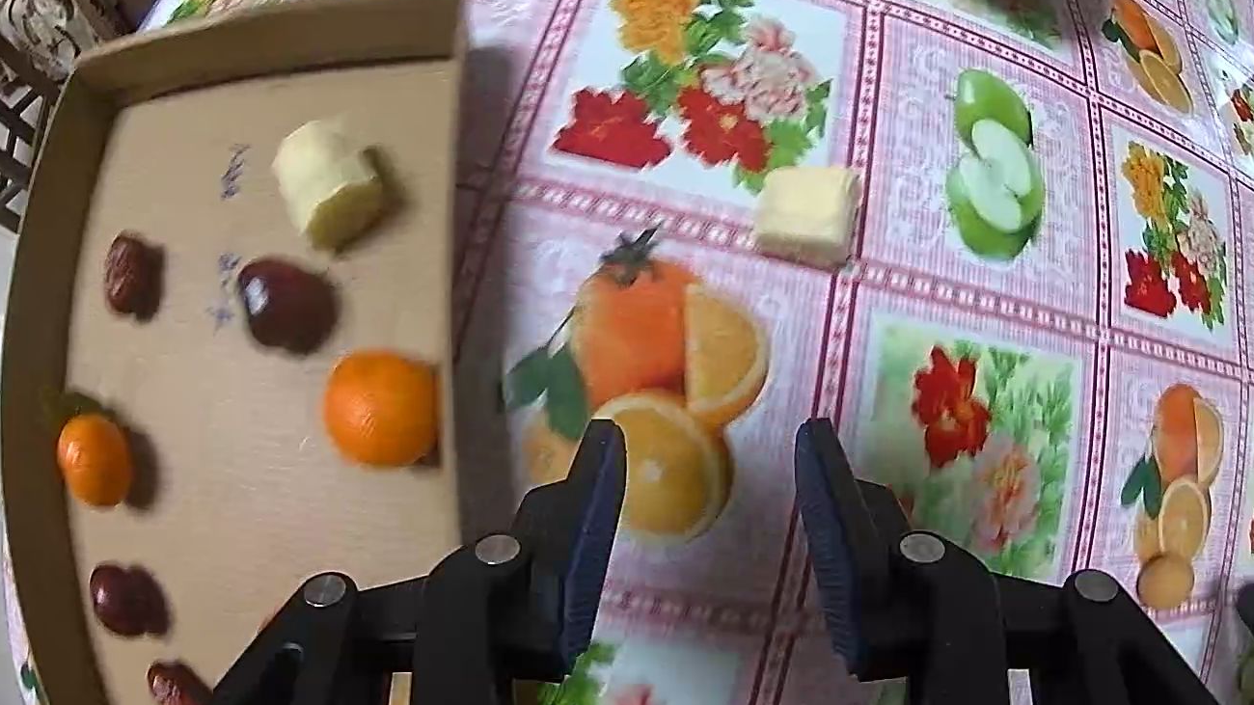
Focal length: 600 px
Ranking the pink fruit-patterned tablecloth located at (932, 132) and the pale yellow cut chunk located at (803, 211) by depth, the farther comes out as the pink fruit-patterned tablecloth.
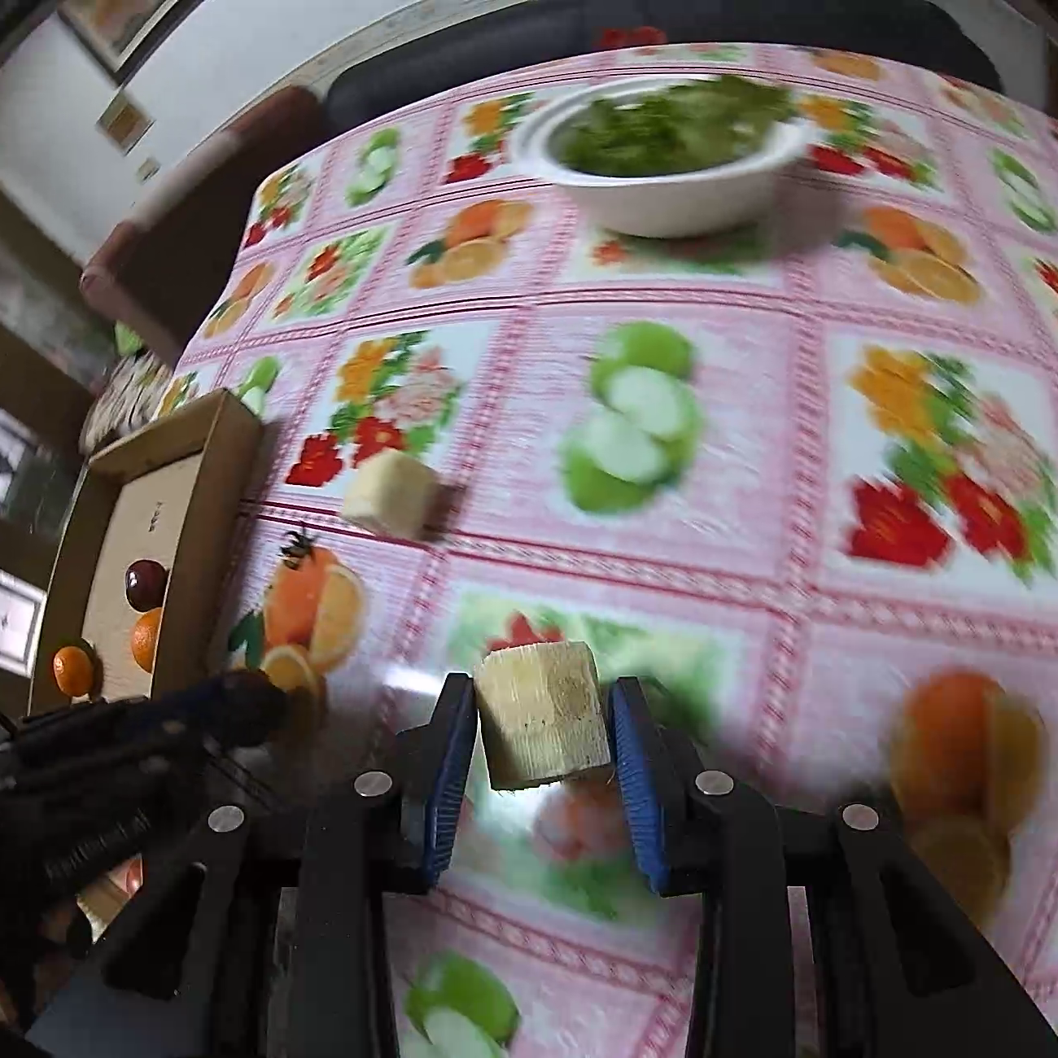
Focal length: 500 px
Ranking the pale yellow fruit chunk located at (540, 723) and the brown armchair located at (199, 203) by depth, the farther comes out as the brown armchair.
